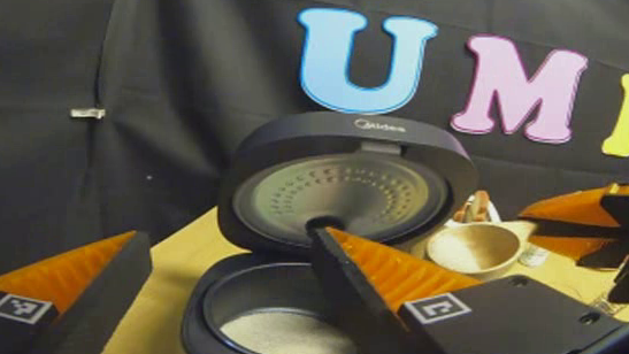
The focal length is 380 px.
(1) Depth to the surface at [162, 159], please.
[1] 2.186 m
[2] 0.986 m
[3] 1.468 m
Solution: 2
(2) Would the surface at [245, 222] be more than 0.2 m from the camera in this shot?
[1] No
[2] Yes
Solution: 2
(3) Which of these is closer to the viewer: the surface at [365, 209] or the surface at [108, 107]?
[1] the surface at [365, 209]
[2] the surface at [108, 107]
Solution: 1
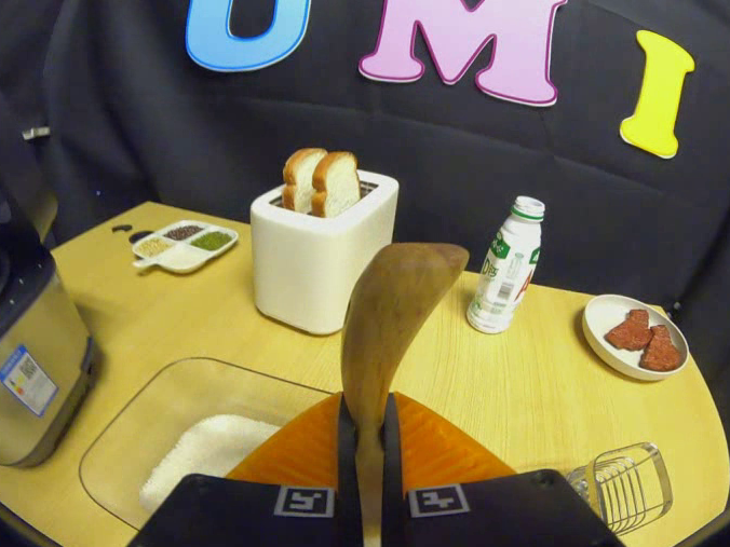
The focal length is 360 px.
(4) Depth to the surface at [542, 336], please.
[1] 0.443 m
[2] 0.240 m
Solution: 1
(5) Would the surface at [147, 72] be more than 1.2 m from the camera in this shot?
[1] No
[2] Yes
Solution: 1
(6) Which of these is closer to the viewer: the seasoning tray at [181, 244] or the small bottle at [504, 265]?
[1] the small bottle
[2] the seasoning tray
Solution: 1
